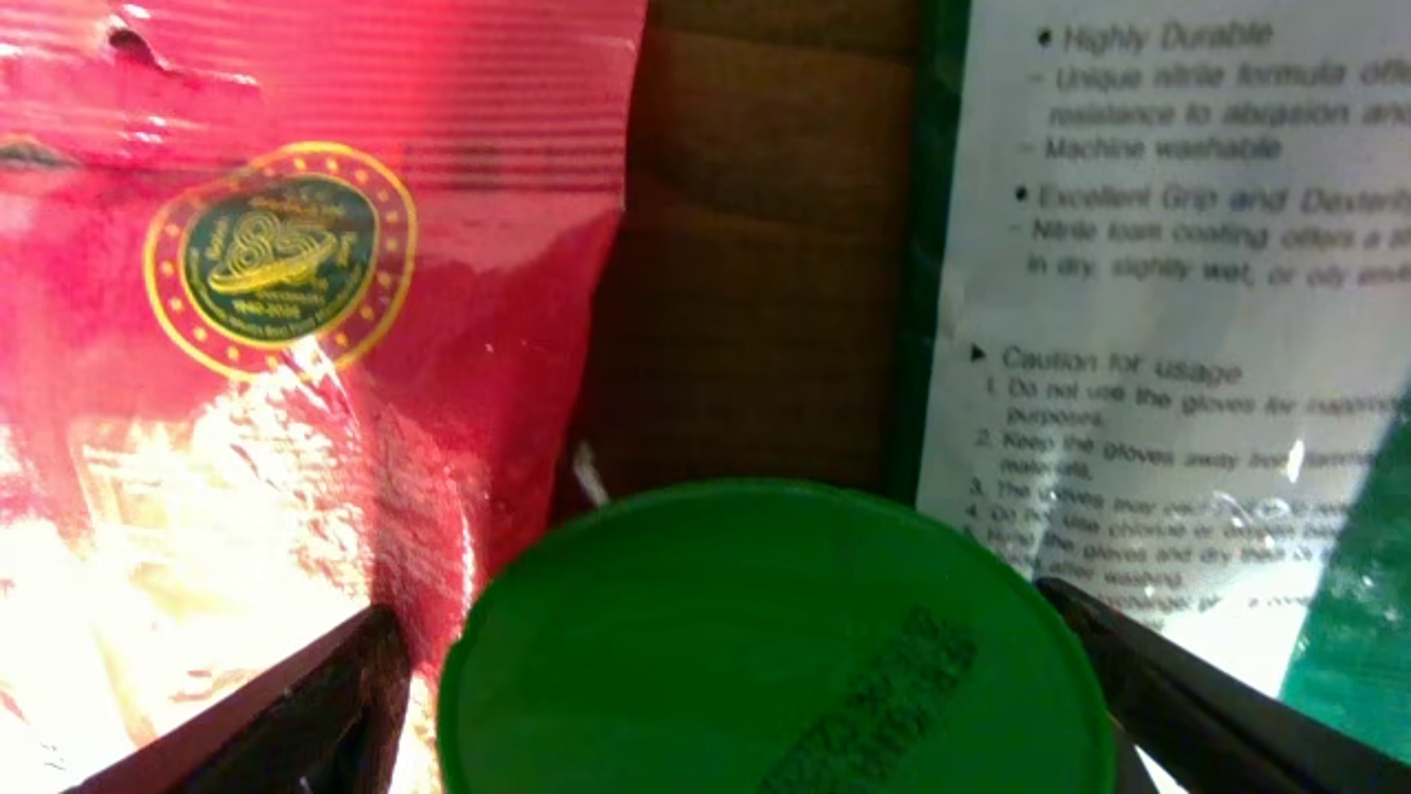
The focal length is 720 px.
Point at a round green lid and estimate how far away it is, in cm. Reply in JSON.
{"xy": [752, 638], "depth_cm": 7.1}
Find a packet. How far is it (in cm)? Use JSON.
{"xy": [311, 177], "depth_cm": 7.7}
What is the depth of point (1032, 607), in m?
0.073
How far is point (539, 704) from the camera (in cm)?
6.9
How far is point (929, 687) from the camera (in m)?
0.068
